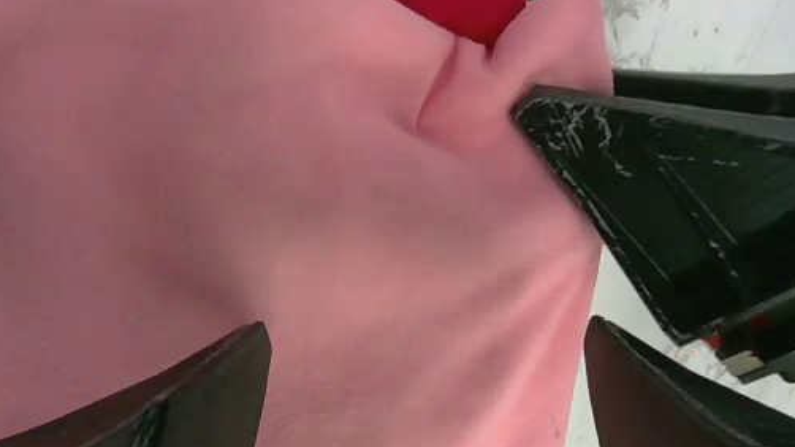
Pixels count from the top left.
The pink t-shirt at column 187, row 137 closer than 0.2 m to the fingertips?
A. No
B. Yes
B. Yes
